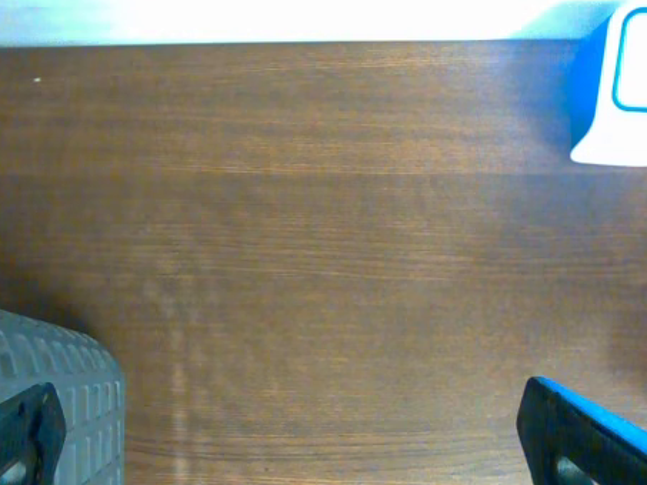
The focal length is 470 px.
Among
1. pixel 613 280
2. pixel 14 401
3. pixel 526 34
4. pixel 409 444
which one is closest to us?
pixel 14 401

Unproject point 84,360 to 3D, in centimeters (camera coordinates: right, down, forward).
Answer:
(-18.3, 9.0, 34.3)

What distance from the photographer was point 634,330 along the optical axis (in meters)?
0.439

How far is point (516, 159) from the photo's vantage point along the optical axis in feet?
1.556

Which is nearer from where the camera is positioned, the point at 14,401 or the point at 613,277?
the point at 14,401

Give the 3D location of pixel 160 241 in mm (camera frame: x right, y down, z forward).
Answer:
(-161, -1, 450)

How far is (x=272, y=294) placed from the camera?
1.445 feet

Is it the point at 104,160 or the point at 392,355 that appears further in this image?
the point at 104,160

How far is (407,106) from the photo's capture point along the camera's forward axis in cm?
48.5

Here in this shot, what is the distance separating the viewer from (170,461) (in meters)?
0.405

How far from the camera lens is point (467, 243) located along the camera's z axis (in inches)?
17.90

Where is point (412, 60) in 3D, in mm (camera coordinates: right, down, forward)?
(93, -193, 496)

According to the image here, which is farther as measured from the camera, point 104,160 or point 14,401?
point 104,160

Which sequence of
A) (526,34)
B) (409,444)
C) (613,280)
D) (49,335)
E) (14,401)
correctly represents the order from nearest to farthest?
1. (14,401)
2. (49,335)
3. (409,444)
4. (613,280)
5. (526,34)

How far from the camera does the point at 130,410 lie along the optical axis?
415 millimetres

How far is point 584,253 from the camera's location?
45.5 cm

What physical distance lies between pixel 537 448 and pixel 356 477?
35.8 centimetres

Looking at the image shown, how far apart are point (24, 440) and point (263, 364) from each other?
355 mm

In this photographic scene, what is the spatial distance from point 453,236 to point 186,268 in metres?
0.260

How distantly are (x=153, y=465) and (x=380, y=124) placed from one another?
0.391 metres

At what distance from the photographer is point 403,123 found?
48.1cm

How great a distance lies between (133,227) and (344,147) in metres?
0.227

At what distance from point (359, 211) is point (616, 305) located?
253 millimetres
